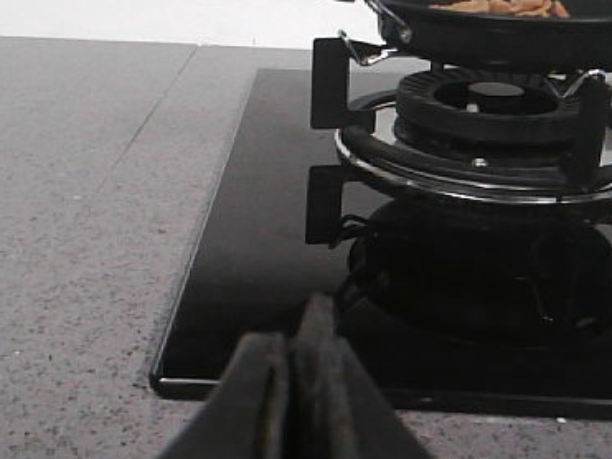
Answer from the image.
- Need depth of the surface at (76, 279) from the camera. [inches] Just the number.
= 12.6
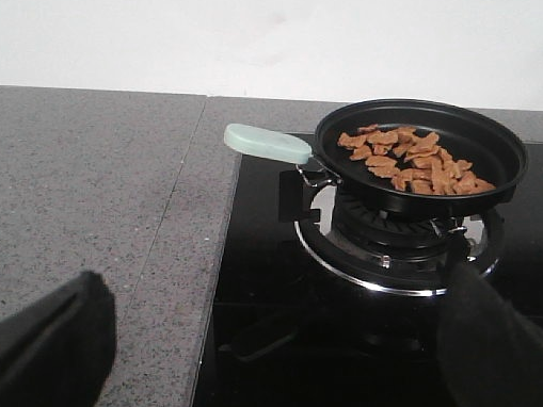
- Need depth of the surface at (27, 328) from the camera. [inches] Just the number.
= 3.1
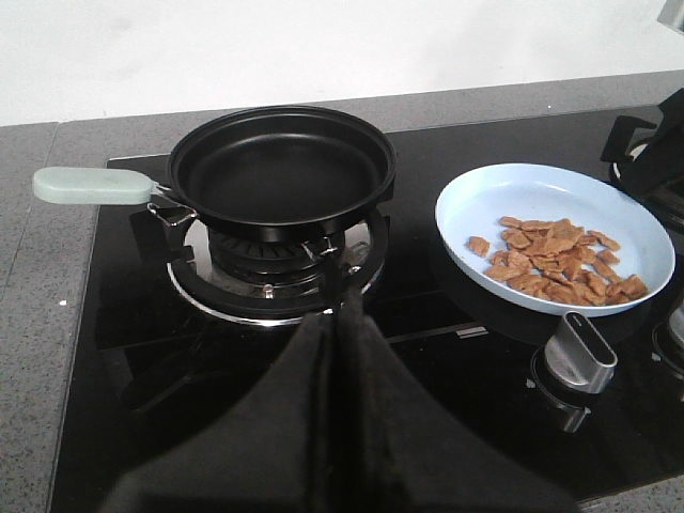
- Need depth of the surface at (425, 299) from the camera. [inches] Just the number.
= 15.6
